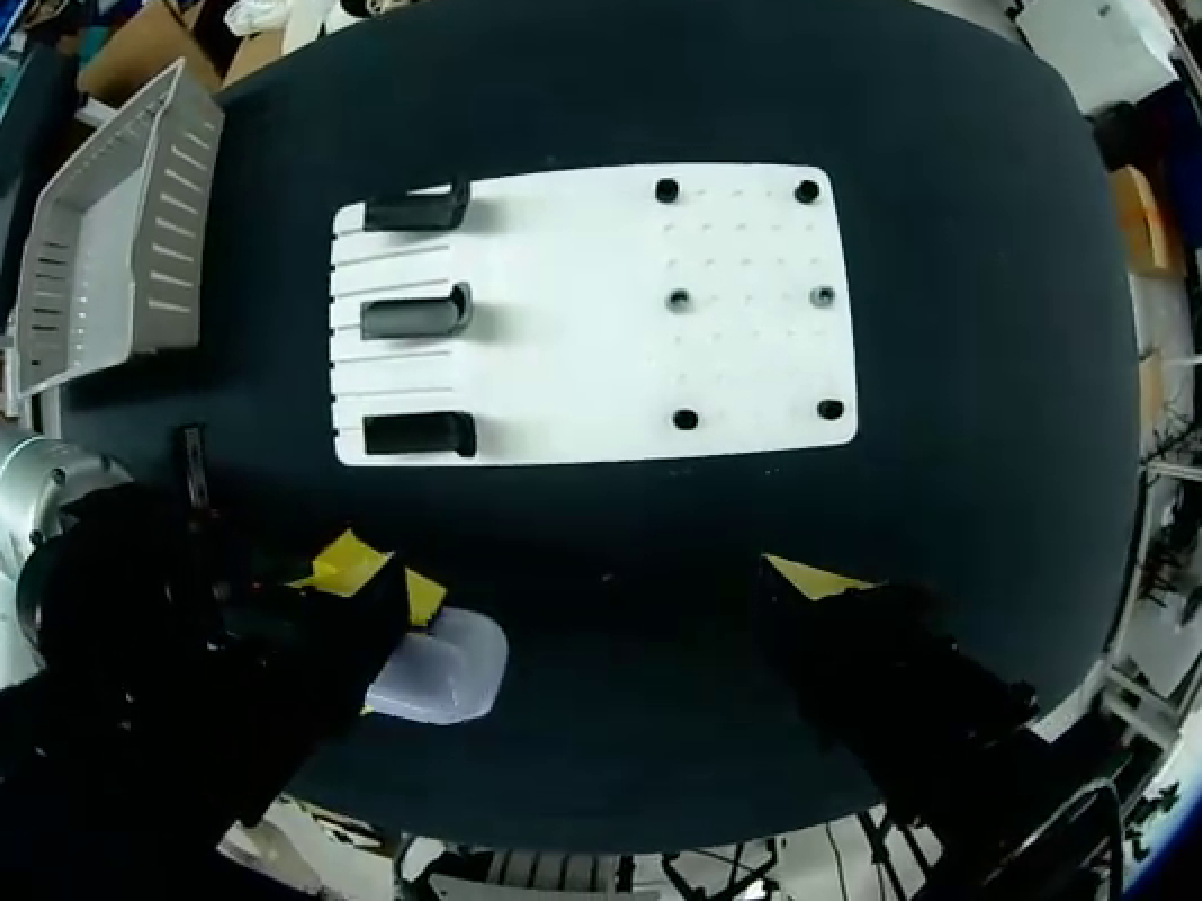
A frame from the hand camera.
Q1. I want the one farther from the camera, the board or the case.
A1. The board.

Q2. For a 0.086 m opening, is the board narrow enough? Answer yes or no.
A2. No.

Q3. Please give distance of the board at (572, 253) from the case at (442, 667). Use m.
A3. Around 0.202 m.

